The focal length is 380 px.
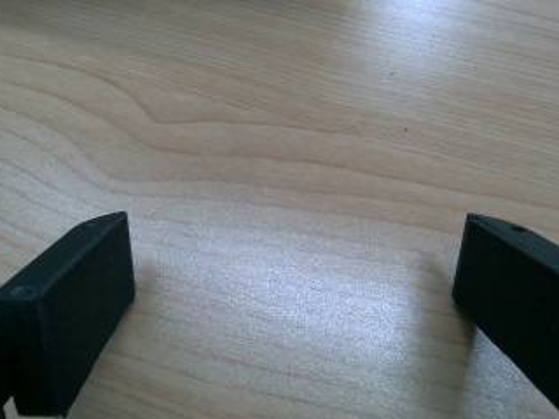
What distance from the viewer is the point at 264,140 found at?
124 mm

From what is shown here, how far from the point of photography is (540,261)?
68 mm

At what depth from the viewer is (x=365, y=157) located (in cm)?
12.3

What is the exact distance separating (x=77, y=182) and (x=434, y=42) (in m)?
0.14

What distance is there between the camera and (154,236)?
0.11 metres

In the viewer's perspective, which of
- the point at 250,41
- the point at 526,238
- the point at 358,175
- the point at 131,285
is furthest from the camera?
the point at 250,41

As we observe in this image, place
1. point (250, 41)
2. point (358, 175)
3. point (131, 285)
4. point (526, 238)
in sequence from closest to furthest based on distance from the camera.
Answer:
point (526, 238), point (131, 285), point (358, 175), point (250, 41)

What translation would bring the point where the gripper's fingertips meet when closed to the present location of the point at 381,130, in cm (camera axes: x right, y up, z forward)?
(3.1, 3.3, 1.6)

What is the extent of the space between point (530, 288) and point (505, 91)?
0.318ft

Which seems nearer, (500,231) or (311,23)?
(500,231)

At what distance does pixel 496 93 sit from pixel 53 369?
6.07 inches

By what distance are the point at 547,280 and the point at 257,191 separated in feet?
0.24

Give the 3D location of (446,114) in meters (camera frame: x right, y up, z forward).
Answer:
(0.057, 0.033, 0.133)

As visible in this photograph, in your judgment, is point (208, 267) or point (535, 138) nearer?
point (208, 267)

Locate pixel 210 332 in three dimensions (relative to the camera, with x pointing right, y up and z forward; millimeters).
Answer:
(-17, -31, 95)

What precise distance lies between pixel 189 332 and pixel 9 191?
2.83 inches

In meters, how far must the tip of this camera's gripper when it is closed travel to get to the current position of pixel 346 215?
0.02

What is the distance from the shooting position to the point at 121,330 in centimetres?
9.4

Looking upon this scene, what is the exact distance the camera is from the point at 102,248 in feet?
0.23

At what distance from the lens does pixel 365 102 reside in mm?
134

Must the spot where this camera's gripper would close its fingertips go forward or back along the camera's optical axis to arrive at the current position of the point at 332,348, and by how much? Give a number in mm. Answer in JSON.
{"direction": "back", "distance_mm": 18}

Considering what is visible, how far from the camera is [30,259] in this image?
10.0 cm

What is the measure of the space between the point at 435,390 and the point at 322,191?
6.0 cm

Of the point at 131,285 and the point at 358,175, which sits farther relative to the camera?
the point at 358,175

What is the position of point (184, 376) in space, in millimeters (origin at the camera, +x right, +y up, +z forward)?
(-23, -40, 90)

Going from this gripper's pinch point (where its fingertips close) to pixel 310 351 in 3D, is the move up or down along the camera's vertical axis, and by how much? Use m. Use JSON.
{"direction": "down", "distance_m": 0.029}

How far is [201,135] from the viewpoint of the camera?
124 mm
